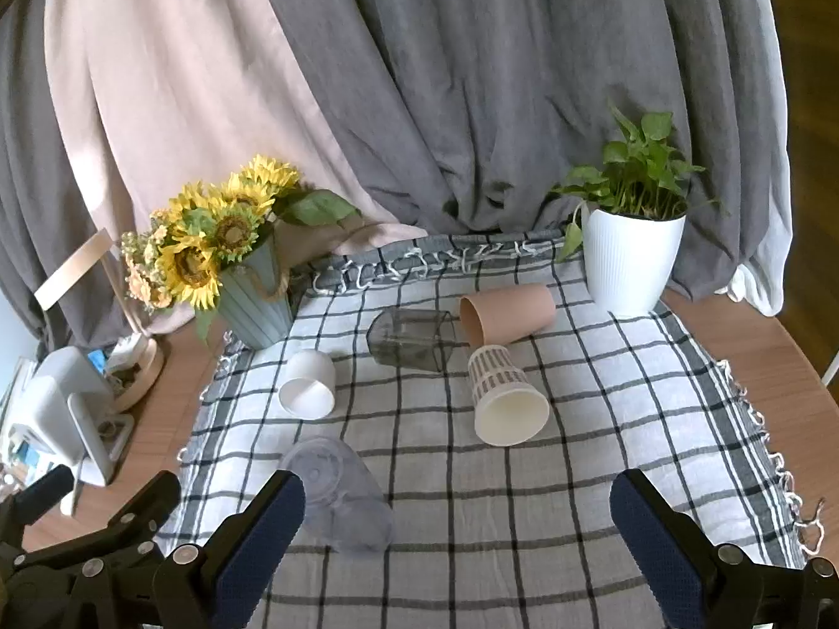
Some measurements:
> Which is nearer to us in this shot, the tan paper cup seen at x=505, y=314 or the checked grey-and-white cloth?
The checked grey-and-white cloth
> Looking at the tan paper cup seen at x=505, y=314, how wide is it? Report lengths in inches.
2.5 inches
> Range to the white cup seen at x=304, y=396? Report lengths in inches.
16.2 inches
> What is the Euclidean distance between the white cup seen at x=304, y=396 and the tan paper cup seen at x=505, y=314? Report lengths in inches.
9.8 inches
